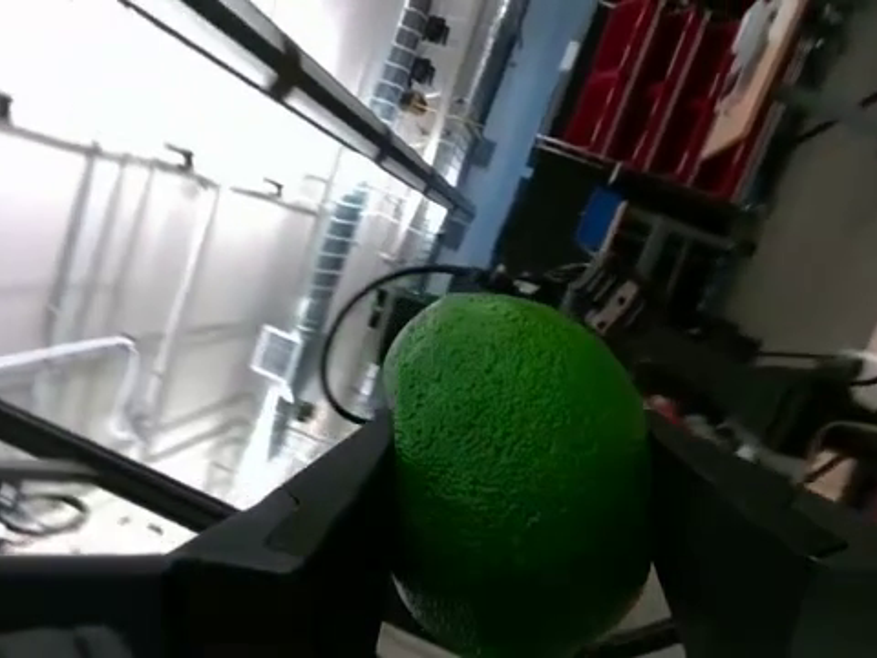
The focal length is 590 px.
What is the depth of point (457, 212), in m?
4.97
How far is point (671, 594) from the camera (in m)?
0.09
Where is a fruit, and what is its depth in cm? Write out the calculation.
Pixel: (519, 465)
Opposite edges: (395, 475), (649, 475)
Size in the image = 649 - 395 = 254 px
True size ≈ 3.9 cm
Depth = focal length * true size / size in the image = 590 * 3.9 / 254 = 9.1 cm
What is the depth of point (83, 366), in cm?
270.4
